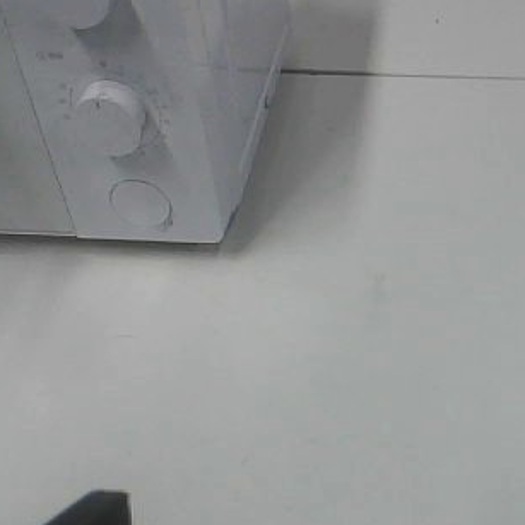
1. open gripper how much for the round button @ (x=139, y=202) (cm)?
3.5 centimeters
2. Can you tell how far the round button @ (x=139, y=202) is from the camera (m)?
0.511 meters
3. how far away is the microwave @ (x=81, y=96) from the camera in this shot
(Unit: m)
0.460 meters
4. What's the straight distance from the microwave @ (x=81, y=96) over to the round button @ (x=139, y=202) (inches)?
2.8 inches
